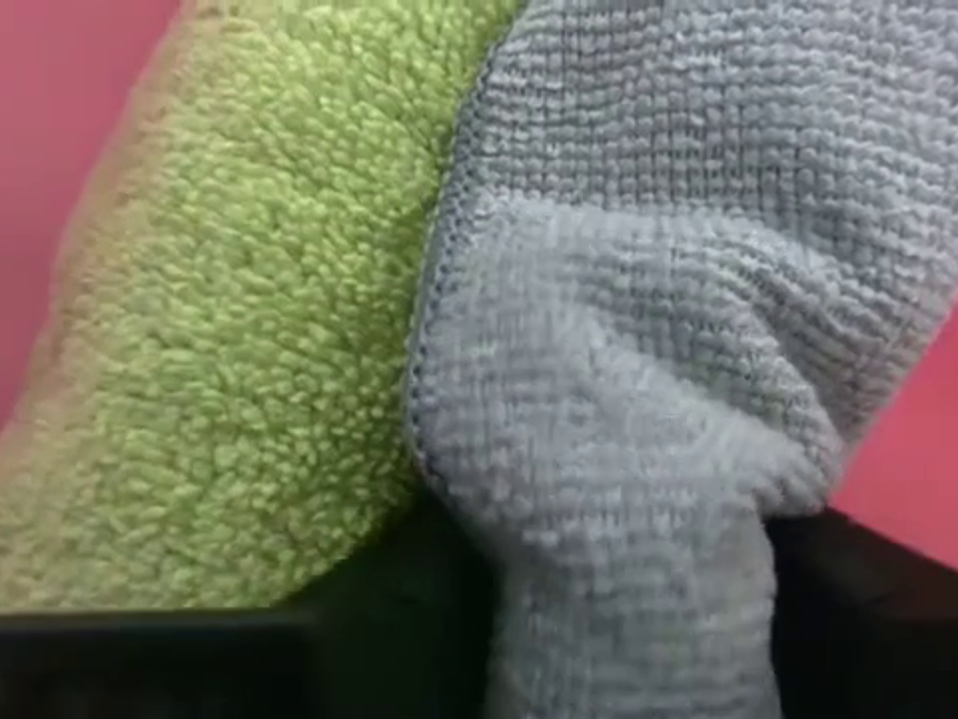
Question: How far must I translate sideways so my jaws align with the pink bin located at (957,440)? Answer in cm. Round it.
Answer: 7 cm right

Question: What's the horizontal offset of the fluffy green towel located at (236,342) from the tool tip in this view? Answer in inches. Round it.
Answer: 2 in left

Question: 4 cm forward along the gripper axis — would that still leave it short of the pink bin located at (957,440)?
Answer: No

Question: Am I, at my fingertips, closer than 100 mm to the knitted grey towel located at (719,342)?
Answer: Yes

